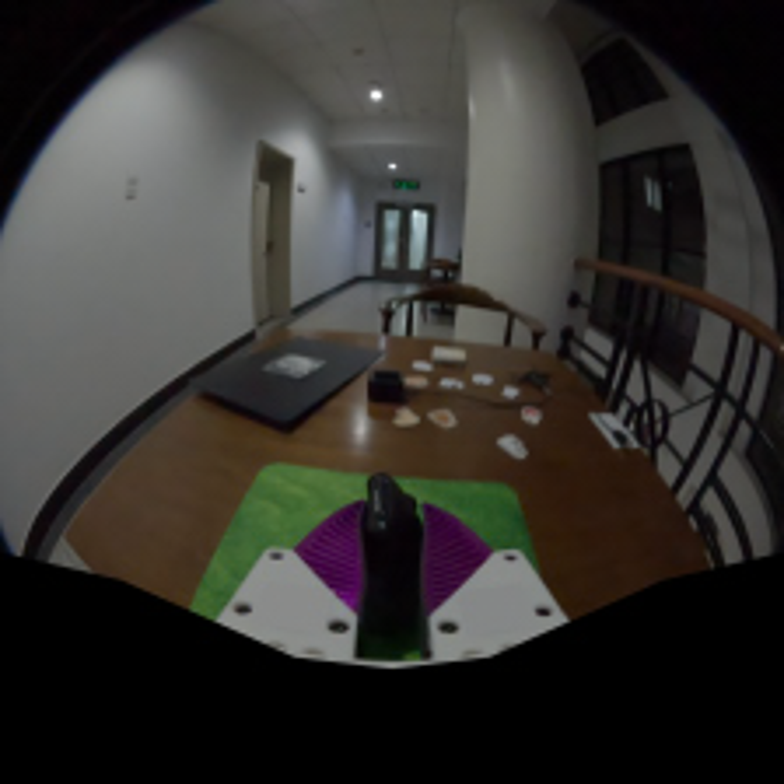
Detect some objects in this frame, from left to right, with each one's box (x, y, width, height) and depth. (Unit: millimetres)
black laptop: [192, 340, 190, 90]; 429 mm
green mat: [192, 466, 347, 154]; 248 mm
small black box: [368, 371, 38, 31]; 424 mm
wooden chair: [382, 284, 164, 66]; 1272 mm
white box: [430, 346, 36, 18]; 578 mm
small white packet: [497, 434, 31, 24]; 359 mm

